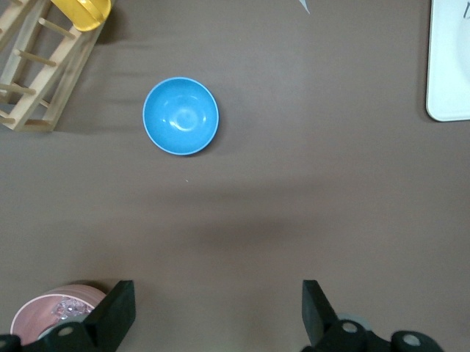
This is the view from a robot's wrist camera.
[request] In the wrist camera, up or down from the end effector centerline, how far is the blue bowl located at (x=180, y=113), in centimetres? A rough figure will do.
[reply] 15 up
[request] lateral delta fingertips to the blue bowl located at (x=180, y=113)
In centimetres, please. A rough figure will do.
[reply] 10 to the left
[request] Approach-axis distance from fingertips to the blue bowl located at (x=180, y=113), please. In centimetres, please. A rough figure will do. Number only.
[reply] 38
